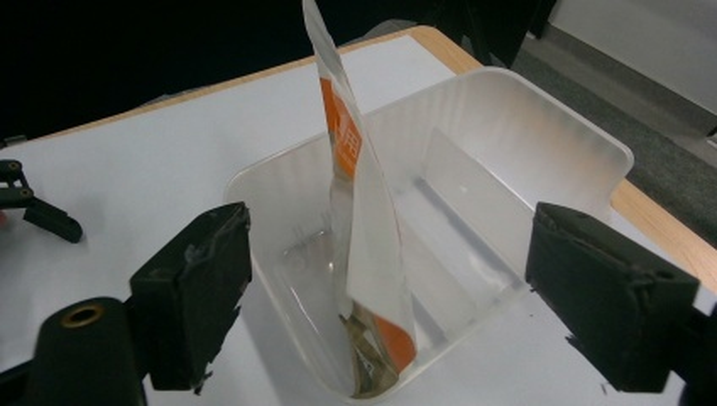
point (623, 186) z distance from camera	0.355 metres
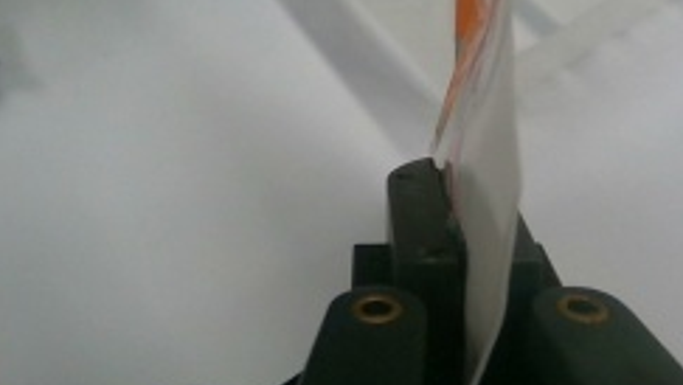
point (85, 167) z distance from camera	0.295 metres
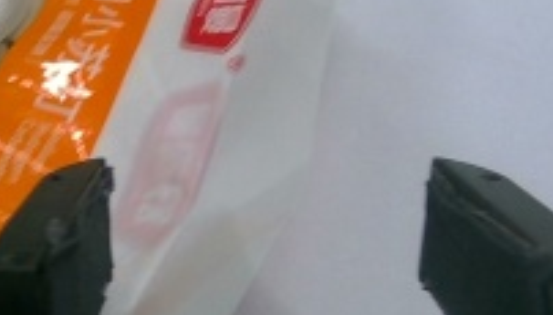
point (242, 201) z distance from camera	0.175 metres
